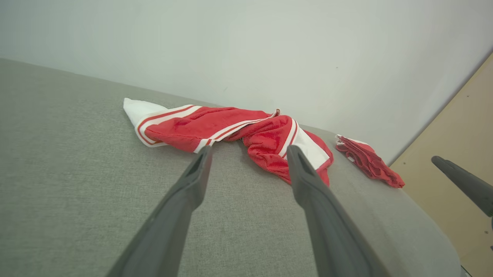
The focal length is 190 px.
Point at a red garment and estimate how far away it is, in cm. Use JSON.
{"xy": [360, 153], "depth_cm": 46.3}
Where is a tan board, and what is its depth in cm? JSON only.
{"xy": [452, 130], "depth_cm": 95.0}
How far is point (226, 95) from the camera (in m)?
0.639
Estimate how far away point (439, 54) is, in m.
0.811
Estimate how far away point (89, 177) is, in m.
0.184
